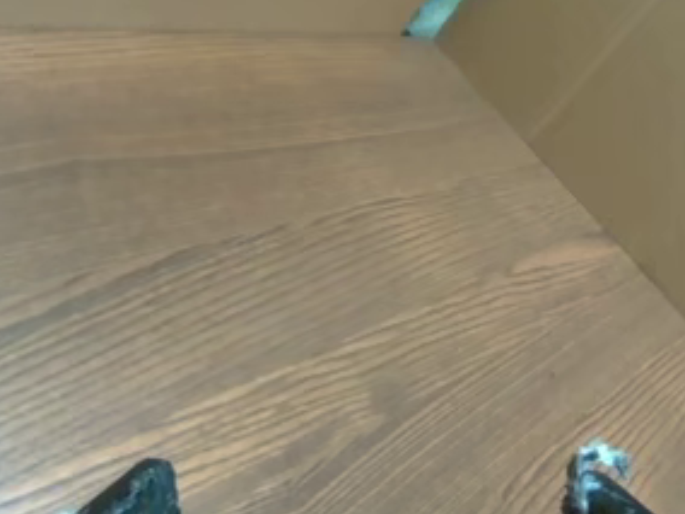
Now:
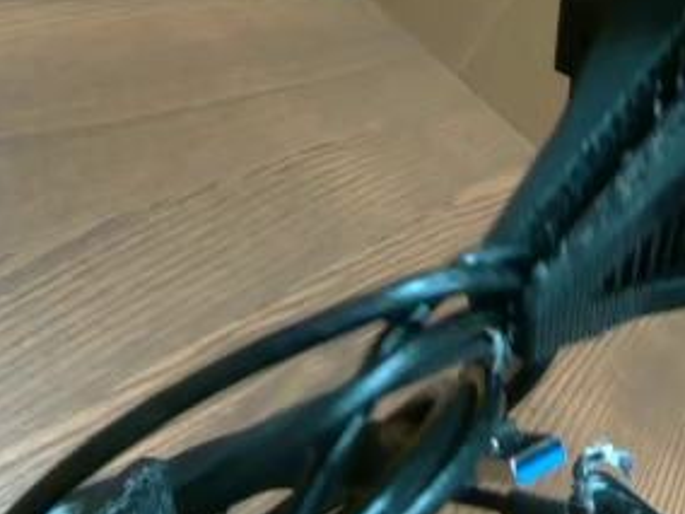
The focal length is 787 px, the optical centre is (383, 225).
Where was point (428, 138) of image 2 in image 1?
[493, 203]
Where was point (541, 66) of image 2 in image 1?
[612, 143]
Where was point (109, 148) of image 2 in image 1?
[189, 181]
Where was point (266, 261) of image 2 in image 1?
[326, 309]
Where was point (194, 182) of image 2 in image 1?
[265, 222]
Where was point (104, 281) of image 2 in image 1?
[171, 310]
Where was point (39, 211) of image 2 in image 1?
[118, 235]
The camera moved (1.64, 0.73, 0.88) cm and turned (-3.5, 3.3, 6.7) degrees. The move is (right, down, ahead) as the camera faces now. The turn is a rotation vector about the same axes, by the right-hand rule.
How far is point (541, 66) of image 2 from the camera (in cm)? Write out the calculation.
In image 1: (612, 143)
Lens distortion: small
Without the rotation = (612, 143) rotated by (3.5, -3.3, -6.7) degrees = (552, 72)
Shift in x = 552 - 541 = 11 px
Pixels from centre = 552 - 383 = 169 px
Depth = (focal length × move right - pixels from centre × move ahead) / shift = (787 × 1.64 - 169 × 0.88) / 11 = (1290.68 - 148.72) / 11 = 1141.96 / 11 = 103.8 cm
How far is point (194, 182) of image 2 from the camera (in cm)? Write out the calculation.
In image 1: (265, 222)
Lens distortion: small
Without the rotation = (265, 222) rotated by (3.5, -3.3, -6.7) degrees = (216, 190)
Shift in x = 216 - 194 = 22 px
Pixels from centre = 216 - 383 = -167 px
Depth = (focal length × move right - pixels from centre × move ahead) / shift = (787 × 1.64 - (-167) × 0.88) / 22 = (1290.68 - (-146.96)) / 22 = 1437.64 / 22 = 65.3 cm
